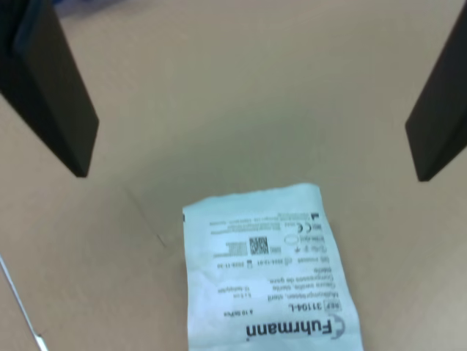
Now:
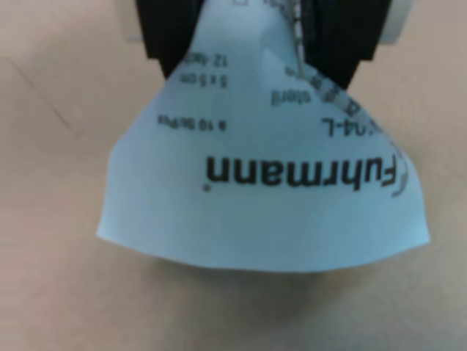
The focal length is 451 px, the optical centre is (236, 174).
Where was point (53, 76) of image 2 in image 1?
[155, 207]
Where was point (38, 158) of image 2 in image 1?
[145, 268]
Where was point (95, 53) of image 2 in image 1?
[182, 192]
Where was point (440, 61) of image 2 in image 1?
[410, 225]
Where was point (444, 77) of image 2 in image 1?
[410, 238]
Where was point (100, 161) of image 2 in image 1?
[183, 274]
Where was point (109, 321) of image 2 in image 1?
out of view
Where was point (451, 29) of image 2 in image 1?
[421, 200]
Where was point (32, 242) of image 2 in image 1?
[141, 326]
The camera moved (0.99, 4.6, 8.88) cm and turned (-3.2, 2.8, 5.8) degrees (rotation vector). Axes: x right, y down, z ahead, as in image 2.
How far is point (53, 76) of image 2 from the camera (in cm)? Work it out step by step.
Match in image 1: (155, 207)
Lens distortion: small
Without the rotation = (155, 207) rotated by (3.2, -2.8, -5.8) degrees = (135, 191)
Disparity in y = 191 − 76 = 115 px
Pixels from centre = 191 − 174 = 17 px
Depth = (focal length × move down − pixels from centre × move ahead) / disparity = (451 × 4.6 − 17 × 8.88) / 115 = (2074.6 − 150.96) / 115 = 1923.64 / 115 = 16.7 cm
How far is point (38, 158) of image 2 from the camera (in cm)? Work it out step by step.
Match in image 1: (145, 268)
Lens distortion: small
Without the rotation = (145, 268) rotated by (3.2, -2.8, -5.8) degrees = (132, 253)
Disparity in y = 253 − 158 = 95 px
Pixels from centre = 253 − 174 = 79 px
Depth = (focal length × move down − pixels from centre × move ahead) / disparity = (451 × 4.6 − 79 × 8.88) / 95 = (2074.6 − 701.52) / 95 = 1373.08 / 95 = 14.5 cm
